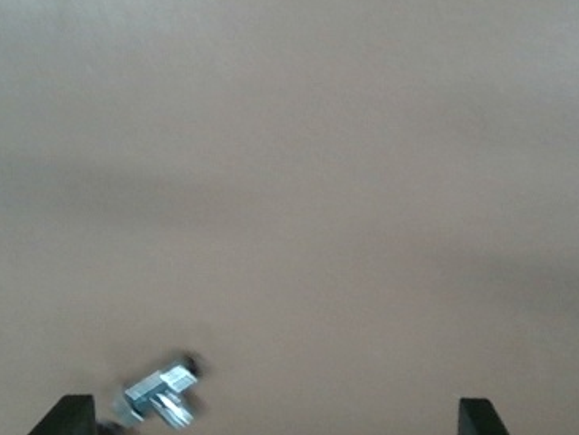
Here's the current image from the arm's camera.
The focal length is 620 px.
Measured from the camera, pixel <3, 259> is forty centimetres away.
The distance from the camera to pixel <578, 348> is thirty-eight centimetres.
Looking through the camera, pixel <340, 194> is about thirty-seven centimetres away.
Between pixel <535, 202> and pixel <305, 426>, the one that lies farther from the camera is pixel <305, 426>.
The z-distance from the camera to pixel <567, 61> is thirty-three centimetres.
